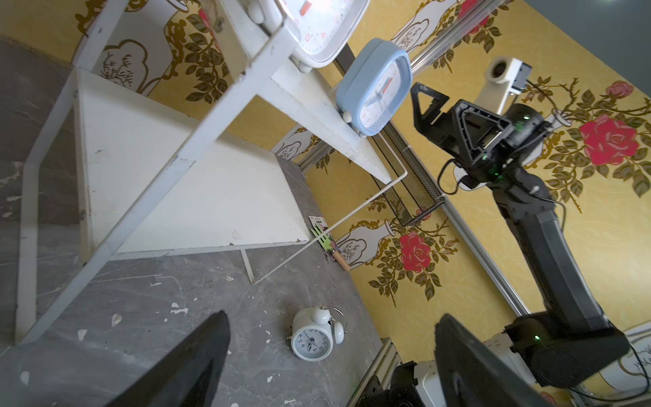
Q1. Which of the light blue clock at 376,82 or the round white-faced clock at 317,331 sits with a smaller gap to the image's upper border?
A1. the light blue clock

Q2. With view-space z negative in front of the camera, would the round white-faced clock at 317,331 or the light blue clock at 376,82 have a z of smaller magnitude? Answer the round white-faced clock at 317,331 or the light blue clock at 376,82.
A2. the light blue clock

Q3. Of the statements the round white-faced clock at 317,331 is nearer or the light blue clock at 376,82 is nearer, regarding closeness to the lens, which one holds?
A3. the light blue clock is nearer

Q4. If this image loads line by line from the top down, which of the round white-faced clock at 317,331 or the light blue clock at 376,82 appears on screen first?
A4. the light blue clock

